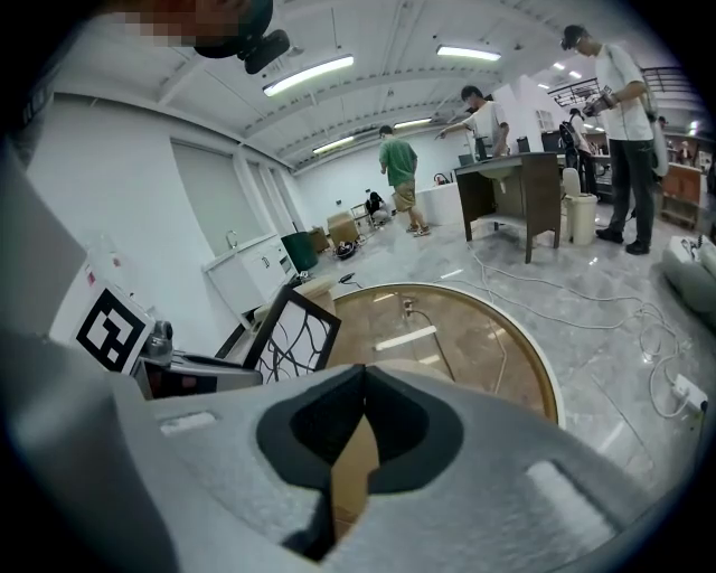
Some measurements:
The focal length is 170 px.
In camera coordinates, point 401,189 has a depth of 222.2 centimetres.
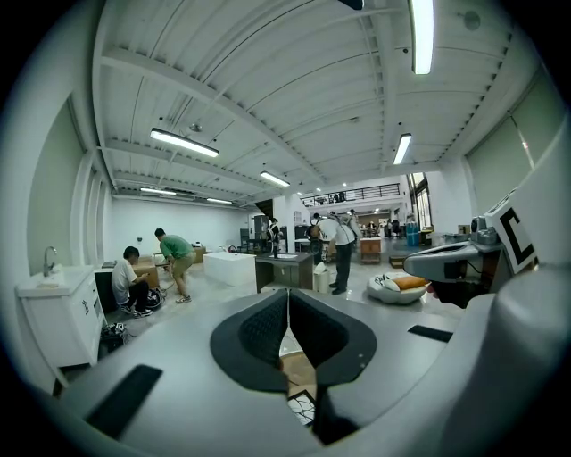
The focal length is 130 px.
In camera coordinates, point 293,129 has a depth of 217.2 centimetres.
